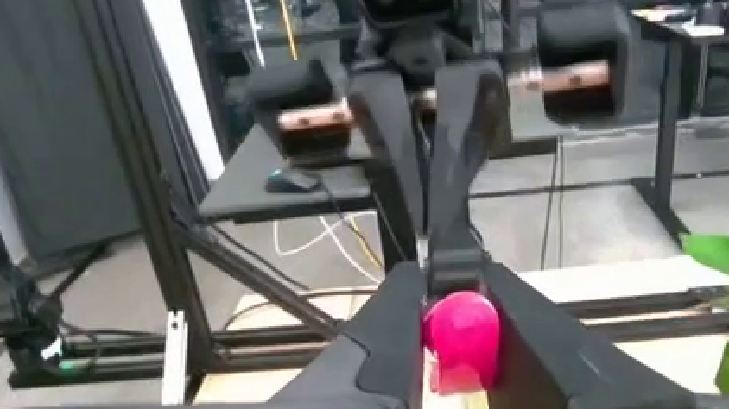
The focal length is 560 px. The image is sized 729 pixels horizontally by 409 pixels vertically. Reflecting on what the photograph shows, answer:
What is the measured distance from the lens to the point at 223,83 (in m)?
3.781

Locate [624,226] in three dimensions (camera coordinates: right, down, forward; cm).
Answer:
(126.4, 10.9, 264.1)

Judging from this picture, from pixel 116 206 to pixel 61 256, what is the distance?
16.19 inches

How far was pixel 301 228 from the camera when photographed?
3.064 meters

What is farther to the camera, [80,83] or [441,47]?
[80,83]

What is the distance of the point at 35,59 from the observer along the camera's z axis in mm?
2833

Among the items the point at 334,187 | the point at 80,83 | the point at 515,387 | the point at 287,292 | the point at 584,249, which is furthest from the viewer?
the point at 80,83

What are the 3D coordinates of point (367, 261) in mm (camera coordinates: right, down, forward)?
(18, 264, 2634)

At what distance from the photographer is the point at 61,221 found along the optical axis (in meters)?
3.075

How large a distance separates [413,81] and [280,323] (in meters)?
0.658

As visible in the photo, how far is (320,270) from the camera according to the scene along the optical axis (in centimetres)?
263.6

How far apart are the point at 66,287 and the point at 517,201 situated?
94.96 inches

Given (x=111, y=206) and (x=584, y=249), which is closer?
(x=584, y=249)

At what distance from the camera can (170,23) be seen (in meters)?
3.472

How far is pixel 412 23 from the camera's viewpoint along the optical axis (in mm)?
272

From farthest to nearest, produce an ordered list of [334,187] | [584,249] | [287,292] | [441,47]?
1. [584,249]
2. [334,187]
3. [287,292]
4. [441,47]

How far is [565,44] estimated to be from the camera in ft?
0.846

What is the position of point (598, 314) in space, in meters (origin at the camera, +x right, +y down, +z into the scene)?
(0.332, 0.156, 0.774)

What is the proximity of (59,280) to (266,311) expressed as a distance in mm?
2594

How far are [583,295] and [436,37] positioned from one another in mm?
663

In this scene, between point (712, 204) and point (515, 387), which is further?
point (712, 204)

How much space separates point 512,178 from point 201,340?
281.9 centimetres

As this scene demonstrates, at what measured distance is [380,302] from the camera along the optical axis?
0.086 metres
